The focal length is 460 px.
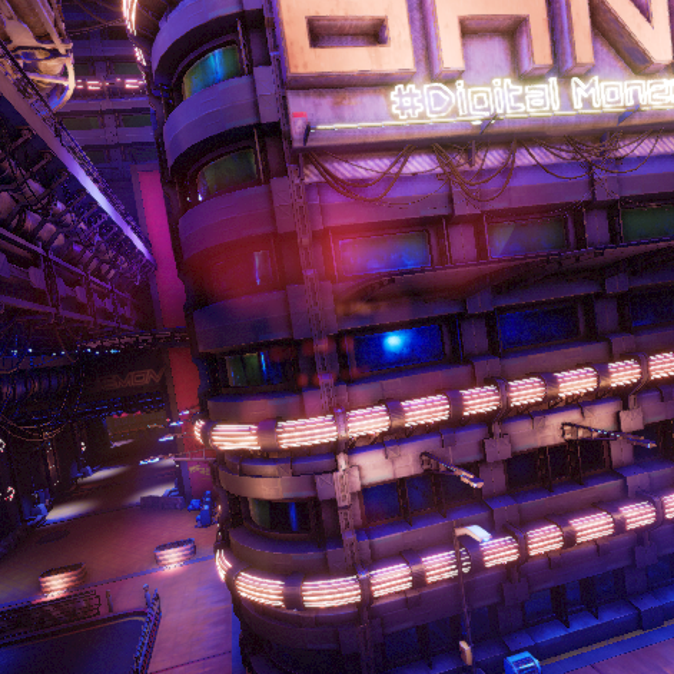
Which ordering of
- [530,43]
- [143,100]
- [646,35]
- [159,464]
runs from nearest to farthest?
[530,43] → [646,35] → [143,100] → [159,464]

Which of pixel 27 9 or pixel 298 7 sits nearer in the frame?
pixel 298 7

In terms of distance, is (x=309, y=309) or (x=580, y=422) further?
(x=580, y=422)

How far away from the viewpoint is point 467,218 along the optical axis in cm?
1464

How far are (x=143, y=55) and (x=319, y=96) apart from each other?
8534mm

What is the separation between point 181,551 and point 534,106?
26.7 m

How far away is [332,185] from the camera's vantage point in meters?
13.0

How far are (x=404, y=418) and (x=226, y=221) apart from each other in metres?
7.61

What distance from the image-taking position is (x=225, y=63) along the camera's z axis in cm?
1392

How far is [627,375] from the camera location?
579 inches

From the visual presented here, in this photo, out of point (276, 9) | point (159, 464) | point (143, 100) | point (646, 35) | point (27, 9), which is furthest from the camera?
point (159, 464)

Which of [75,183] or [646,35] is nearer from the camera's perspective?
[646,35]

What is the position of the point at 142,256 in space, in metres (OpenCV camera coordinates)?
(-12.74, -5.12, 29.81)

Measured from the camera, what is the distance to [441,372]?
14.2 meters

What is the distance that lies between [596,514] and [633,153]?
11.7 metres

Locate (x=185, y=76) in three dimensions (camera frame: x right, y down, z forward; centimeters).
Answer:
(-483, -818, 1488)

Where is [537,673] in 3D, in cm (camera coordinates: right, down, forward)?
(592, 1000, 1317)

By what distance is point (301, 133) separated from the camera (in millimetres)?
12282

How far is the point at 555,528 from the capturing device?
14.1 metres

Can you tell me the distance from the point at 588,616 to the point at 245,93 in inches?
788

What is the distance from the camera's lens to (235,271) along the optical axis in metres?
14.3

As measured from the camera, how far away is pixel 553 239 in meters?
16.0

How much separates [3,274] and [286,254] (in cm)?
857
